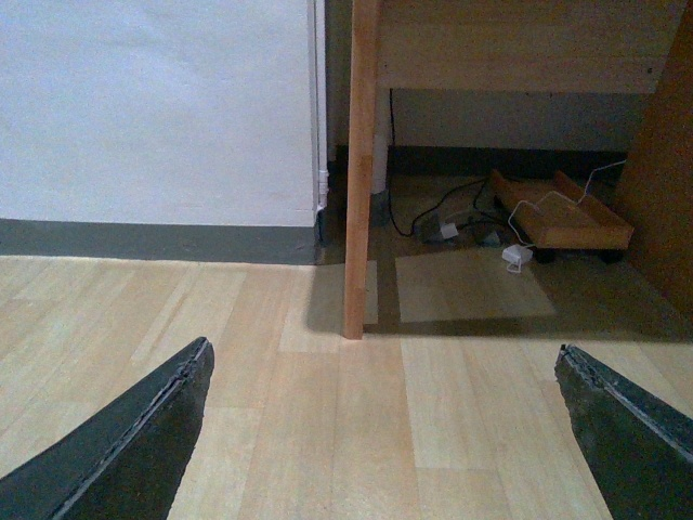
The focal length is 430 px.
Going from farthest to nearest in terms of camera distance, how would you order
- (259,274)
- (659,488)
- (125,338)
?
1. (259,274)
2. (125,338)
3. (659,488)

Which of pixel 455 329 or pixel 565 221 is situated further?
pixel 565 221

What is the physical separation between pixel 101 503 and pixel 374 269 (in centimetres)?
106.3

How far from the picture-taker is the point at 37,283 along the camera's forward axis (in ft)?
3.323

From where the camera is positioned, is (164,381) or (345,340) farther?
(345,340)

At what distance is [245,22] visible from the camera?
823mm

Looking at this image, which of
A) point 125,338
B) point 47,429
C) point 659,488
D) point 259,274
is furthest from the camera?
point 259,274

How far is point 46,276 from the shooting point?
103.1cm

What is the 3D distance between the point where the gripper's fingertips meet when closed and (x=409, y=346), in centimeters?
80.5

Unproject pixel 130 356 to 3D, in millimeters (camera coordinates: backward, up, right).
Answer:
(-847, -179, -425)

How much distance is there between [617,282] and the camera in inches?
43.14

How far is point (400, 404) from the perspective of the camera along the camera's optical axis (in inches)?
29.64

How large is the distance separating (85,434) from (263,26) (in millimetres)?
908

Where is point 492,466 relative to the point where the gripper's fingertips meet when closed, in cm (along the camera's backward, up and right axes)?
(-54.2, -27.9, 21.0)

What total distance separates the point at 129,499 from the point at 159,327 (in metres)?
0.923

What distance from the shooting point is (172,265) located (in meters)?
1.087

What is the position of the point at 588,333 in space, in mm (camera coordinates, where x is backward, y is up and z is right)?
(-923, -144, 522)

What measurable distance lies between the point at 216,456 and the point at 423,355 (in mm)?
422

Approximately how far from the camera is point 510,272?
3.678 ft

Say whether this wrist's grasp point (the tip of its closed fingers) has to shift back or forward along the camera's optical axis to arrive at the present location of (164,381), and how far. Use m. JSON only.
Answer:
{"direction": "back", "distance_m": 0.020}

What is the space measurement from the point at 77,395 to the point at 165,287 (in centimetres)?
31.4

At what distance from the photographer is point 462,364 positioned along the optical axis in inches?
33.06

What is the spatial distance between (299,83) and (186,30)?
236 millimetres

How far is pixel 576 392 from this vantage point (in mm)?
92

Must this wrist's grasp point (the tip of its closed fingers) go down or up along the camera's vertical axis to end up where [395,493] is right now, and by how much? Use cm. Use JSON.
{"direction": "down", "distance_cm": 30.1}

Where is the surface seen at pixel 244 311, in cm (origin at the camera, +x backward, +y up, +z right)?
(-96.1, -10.1, -22.6)
